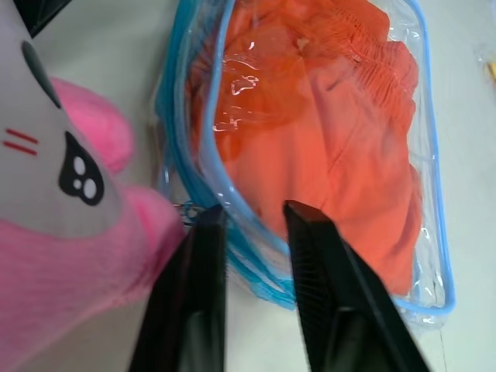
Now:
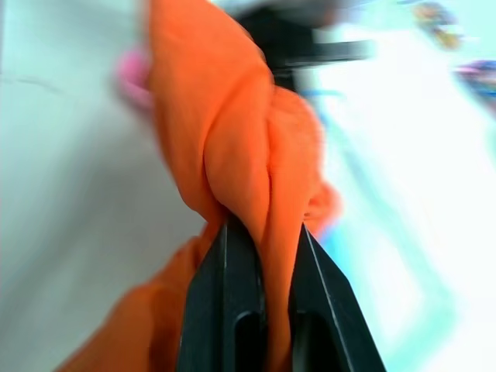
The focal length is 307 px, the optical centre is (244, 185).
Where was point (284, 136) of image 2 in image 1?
moved
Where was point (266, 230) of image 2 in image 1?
moved
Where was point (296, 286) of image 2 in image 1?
on the gripper
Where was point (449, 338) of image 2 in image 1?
out of view
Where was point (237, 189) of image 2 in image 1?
moved
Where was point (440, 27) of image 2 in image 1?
out of view
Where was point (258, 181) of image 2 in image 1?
moved
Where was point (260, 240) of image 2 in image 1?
moved
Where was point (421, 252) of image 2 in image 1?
out of view
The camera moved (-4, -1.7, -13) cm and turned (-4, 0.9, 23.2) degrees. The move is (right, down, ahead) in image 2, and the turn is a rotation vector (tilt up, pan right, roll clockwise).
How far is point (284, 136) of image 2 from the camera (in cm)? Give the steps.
In image 1: it moved, so can't triangulate
Estimated depth: about 8.8 cm
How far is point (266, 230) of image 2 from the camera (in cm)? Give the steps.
In image 1: it moved, so can't triangulate
Estimated depth: about 6.8 cm
